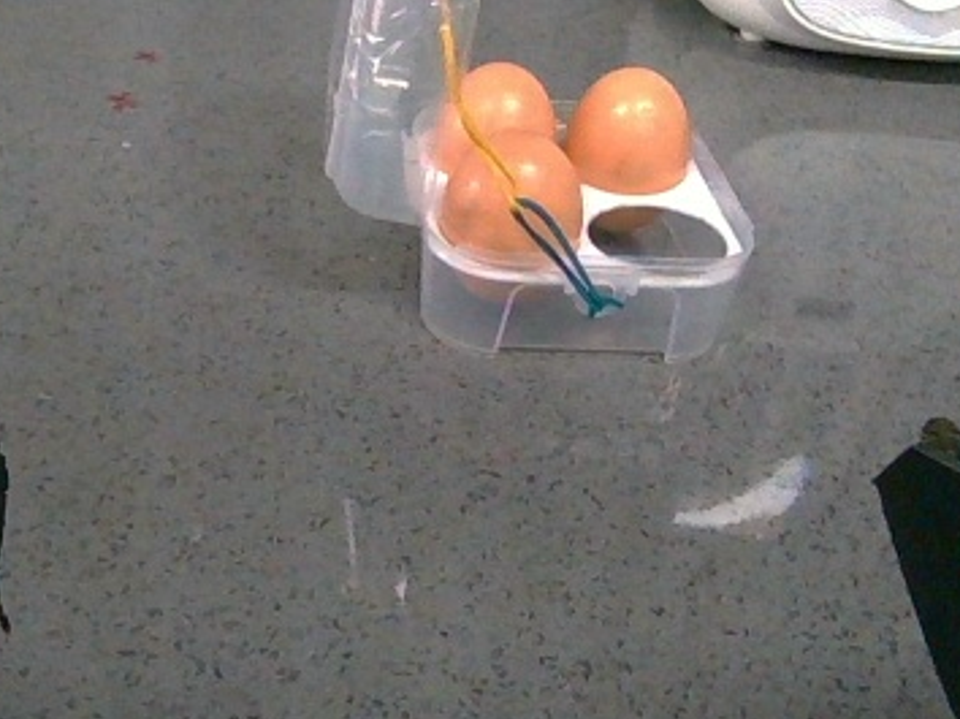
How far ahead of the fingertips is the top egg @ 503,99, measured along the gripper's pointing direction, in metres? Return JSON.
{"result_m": 0.242}
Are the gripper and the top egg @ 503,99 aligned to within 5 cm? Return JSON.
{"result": false}
